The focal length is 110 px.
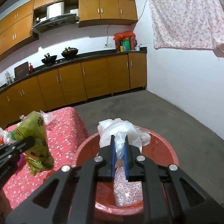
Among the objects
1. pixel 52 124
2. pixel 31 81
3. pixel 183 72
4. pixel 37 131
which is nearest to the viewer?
pixel 37 131

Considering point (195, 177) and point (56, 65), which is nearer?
point (195, 177)

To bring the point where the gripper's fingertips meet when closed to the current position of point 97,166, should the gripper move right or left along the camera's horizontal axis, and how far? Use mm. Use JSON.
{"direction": "left", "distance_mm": 21}

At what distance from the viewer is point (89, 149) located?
315mm

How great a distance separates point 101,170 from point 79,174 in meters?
0.017

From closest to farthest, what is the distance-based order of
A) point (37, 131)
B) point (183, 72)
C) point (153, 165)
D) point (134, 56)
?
1. point (153, 165)
2. point (37, 131)
3. point (183, 72)
4. point (134, 56)

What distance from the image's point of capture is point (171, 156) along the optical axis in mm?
229

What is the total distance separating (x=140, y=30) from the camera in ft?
5.132

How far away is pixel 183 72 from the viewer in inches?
40.98

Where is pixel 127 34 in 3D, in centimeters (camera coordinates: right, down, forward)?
(29.3, -156.6, 170.8)

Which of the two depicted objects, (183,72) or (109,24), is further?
(109,24)

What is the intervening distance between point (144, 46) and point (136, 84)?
771mm

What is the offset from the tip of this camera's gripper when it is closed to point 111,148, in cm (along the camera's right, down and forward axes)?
(-1.1, -0.4, -3.6)

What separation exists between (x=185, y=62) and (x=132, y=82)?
104.7cm

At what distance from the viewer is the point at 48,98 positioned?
5.063 ft

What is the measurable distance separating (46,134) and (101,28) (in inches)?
92.22

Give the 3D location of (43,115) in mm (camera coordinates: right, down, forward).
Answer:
(-307, 16, 403)

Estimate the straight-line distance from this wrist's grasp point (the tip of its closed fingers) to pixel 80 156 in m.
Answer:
0.196

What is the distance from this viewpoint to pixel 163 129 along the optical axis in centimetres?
100.9

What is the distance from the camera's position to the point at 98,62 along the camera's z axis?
1.546 meters

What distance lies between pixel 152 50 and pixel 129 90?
0.898m

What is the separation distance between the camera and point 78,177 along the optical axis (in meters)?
0.063

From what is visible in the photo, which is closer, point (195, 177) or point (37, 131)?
point (37, 131)

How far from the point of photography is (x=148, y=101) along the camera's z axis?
62.35 inches

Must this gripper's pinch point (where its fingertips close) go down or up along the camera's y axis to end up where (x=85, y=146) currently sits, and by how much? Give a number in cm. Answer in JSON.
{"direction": "down", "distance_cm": 6.7}

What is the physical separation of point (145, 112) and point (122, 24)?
1.965m

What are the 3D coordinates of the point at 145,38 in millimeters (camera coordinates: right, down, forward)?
(581, -1354, 1524)
